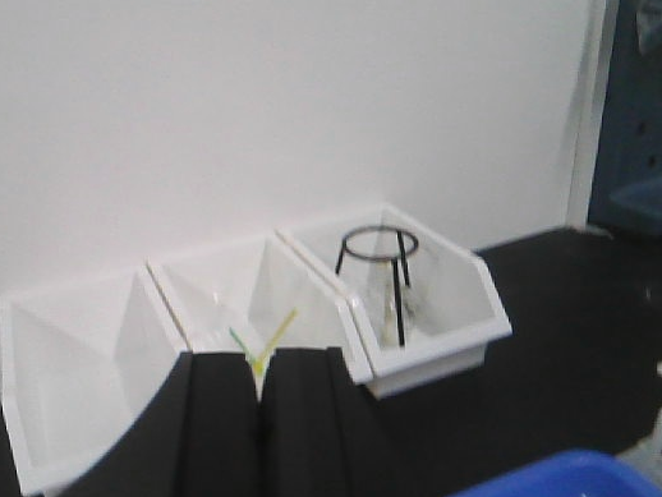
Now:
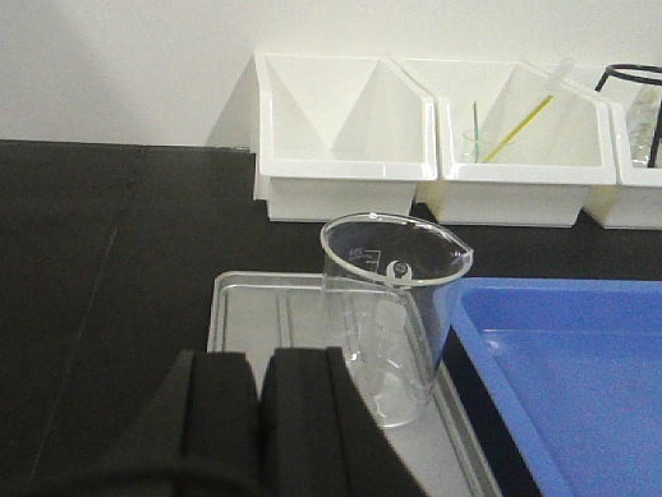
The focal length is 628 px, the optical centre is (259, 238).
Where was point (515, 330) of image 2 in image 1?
out of view
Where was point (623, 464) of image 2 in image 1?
out of view
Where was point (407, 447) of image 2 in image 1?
out of view
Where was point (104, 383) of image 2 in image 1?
out of view
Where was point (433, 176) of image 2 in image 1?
hidden
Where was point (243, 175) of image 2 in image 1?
hidden
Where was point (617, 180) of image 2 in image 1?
[373, 373]
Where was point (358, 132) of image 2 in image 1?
[135, 340]
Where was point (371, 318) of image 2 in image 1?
out of view
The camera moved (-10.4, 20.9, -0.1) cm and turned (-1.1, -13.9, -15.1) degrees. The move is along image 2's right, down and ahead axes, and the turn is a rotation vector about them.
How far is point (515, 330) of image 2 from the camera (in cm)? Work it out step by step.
In image 1: out of view, so can't triangulate
Estimated depth ≈ 43.4 cm
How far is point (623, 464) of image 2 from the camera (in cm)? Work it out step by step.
In image 1: out of view, so can't triangulate
Estimated depth ≈ 33.4 cm
